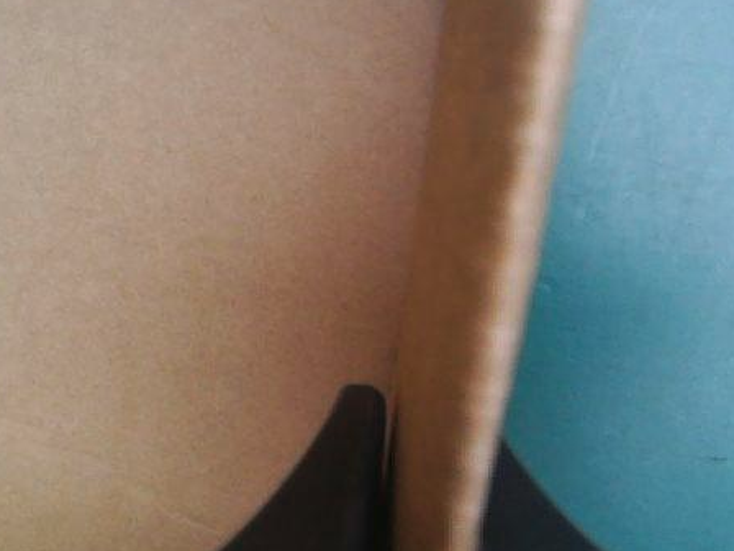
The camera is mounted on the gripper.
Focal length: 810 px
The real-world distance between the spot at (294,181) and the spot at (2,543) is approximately 10.4 cm.
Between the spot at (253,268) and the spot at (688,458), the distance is 9.5 cm.
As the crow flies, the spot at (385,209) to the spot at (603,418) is 6.1 cm.
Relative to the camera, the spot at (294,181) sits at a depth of 15.8 cm.
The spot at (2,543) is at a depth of 18.5 cm.
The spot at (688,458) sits 16.2 cm from the camera.
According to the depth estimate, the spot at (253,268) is 16.3 cm from the camera.
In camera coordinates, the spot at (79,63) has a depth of 15.9 cm.
